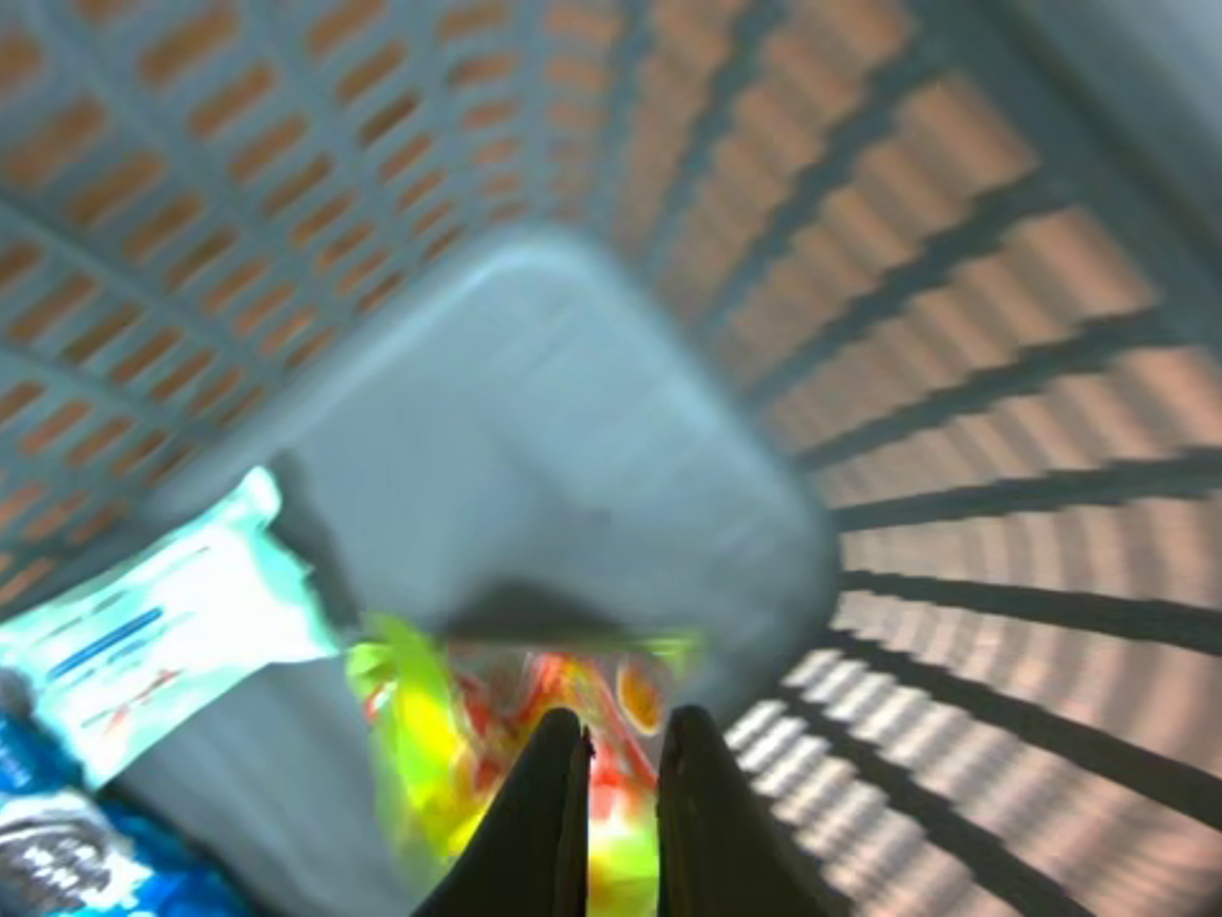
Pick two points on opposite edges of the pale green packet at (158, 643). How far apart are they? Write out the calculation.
Actual size ≈ 11.1 cm
Opposite edges: (36, 716), (297, 561)
Apparent size = √((297 − 36)² + (716 − 561)²) = 304 px
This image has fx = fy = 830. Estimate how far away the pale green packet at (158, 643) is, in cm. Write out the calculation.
Depth = focal length × actual size ÷ apparent size = 830 × 11.1 ÷ 304 = 30.3 cm
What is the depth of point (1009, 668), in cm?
23.2
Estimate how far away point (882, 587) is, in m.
0.318
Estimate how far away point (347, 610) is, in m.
0.351
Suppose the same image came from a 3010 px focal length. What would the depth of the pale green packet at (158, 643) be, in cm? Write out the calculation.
Depth = focal length × actual size ÷ apparent size = 3010 × 11.1 ÷ 304 = 109.9 cm
